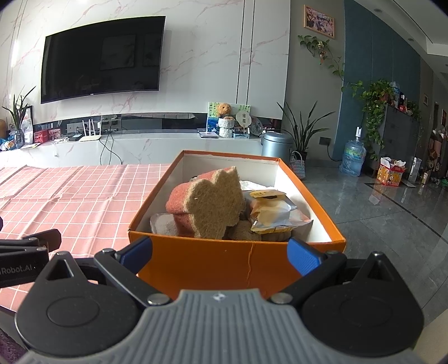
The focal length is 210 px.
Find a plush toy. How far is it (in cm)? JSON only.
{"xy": [224, 109], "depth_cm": 172.8}
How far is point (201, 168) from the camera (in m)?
0.454
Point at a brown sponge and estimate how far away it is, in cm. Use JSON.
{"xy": [206, 205], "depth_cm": 23.0}
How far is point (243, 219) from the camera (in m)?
0.300
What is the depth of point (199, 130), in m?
1.867
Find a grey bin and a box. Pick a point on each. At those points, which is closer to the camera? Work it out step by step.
Grey bin: at (277, 144), depth ~ 156.6 cm
Box: at (189, 263), depth ~ 18.5 cm
Comparison: 18.5 < 156.6
Answer: box
